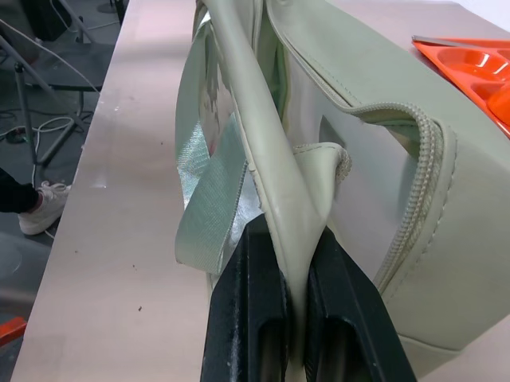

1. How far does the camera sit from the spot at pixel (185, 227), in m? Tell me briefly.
Somewhere near 0.150 metres.
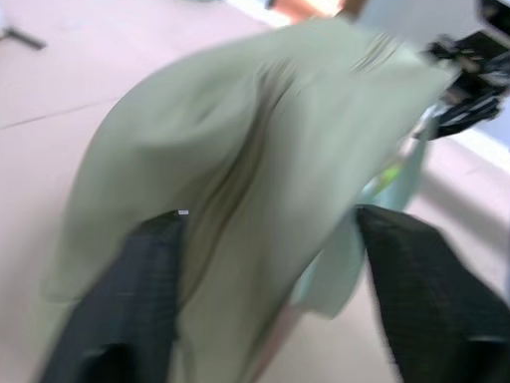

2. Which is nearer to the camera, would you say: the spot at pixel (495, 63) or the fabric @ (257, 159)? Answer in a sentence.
The fabric @ (257, 159) is closer.
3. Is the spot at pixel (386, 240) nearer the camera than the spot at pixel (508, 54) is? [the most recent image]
yes
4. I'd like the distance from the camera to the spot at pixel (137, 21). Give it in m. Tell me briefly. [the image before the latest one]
Somewhere near 0.552 metres.
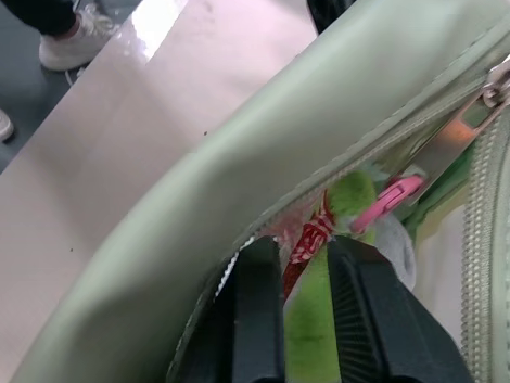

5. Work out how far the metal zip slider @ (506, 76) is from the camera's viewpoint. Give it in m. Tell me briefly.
Somewhere near 0.089 metres.
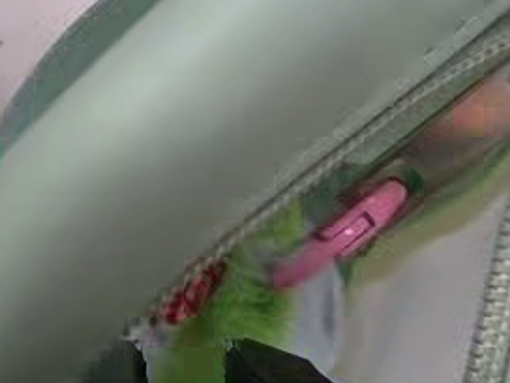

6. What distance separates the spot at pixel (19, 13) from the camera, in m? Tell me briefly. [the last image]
0.231 metres from the camera.
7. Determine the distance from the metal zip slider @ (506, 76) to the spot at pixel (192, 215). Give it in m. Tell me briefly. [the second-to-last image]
Close to 0.072 metres.
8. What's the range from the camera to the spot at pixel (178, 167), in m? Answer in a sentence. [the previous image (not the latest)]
Its depth is about 0.071 metres.
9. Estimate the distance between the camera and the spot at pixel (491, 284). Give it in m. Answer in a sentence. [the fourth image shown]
The depth is 0.092 metres.
